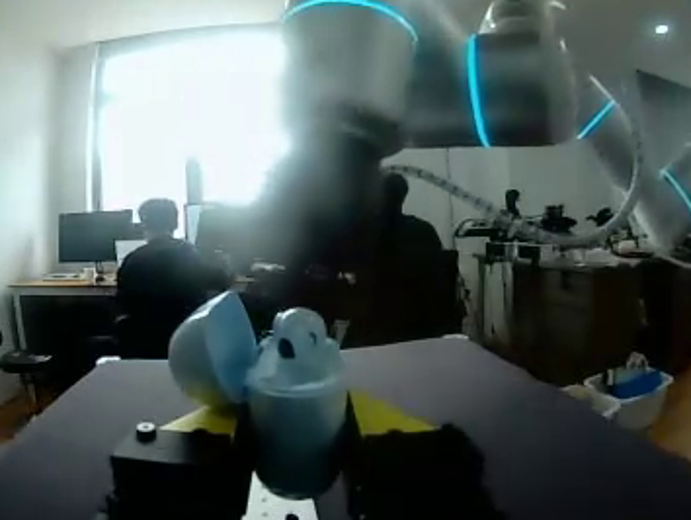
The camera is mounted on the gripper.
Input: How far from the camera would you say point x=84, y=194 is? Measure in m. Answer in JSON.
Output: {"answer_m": 2.5}
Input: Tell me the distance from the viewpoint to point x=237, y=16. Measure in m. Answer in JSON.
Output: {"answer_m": 2.5}
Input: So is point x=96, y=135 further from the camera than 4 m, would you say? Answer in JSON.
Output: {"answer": false}
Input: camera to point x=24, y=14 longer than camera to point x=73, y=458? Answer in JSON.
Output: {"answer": true}
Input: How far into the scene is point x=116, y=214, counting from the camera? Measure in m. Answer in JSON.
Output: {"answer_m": 2.3}
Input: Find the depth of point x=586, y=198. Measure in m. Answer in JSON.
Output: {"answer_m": 2.6}
